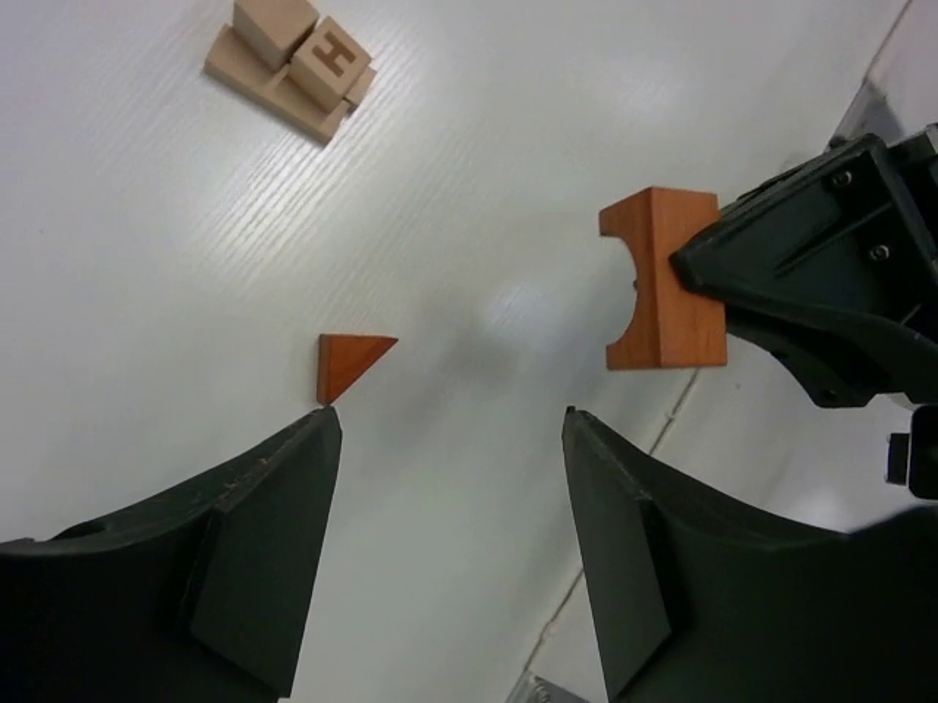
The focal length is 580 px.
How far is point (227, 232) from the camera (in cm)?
32.4
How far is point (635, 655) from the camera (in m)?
0.089
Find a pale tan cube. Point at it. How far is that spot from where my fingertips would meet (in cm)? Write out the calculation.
Where the fingertips would meet: at (448, 423), depth ~ 14.9 cm
Pale tan cube: at (330, 59), depth ~ 30.0 cm
Ahead = object depth - fingertip depth = 30.0 - 14.9 = 15.1 cm
Right of the fingertips ~ -6.9 cm
Down from the fingertips ~ -17.2 cm
Straight-line distance = sqrt(ahead**2 + right**2 + down**2) = sqrt(15.1**2 + (-6.9)**2 + (-17.2)**2) = 23.9 cm
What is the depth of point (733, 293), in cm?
18.9
